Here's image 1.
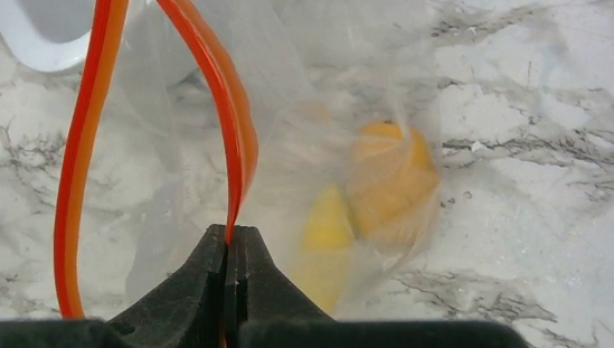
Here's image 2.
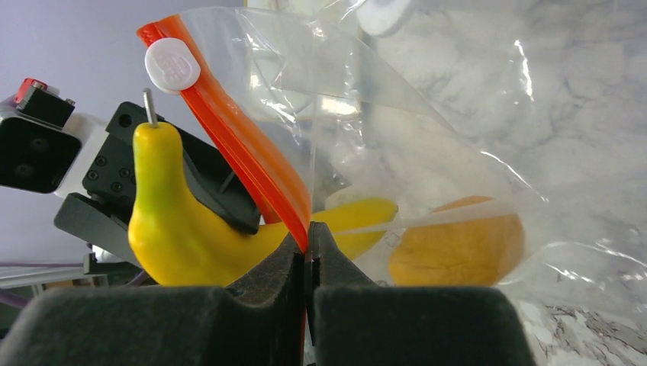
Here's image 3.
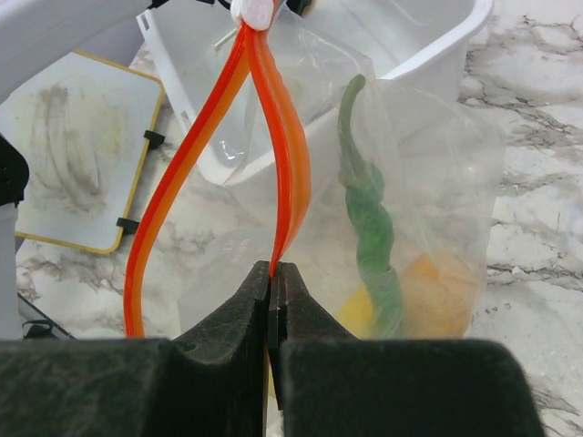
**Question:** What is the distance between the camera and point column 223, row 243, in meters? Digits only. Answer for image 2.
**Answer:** 0.152

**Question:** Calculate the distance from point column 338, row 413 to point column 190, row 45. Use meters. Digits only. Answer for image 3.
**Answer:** 0.754

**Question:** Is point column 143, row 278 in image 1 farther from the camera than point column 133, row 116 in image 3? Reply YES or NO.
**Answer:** NO

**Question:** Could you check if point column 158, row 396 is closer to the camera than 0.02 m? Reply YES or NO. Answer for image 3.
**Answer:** NO

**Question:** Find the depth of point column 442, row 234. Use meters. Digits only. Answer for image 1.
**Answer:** 0.370

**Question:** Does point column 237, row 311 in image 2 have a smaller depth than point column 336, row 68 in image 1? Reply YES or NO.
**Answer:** YES

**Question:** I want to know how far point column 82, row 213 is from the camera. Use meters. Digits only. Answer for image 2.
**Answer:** 0.187

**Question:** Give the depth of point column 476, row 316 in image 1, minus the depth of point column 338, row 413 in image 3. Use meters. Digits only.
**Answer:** 0.328

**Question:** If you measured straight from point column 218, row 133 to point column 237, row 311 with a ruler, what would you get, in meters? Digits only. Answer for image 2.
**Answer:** 0.099

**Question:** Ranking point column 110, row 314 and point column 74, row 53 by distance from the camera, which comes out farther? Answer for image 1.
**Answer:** point column 110, row 314

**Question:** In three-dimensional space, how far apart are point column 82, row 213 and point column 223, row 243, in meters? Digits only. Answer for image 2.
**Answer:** 0.099

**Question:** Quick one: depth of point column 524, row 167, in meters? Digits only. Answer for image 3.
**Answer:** 0.419

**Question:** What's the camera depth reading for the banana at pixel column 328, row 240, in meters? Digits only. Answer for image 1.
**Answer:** 0.368

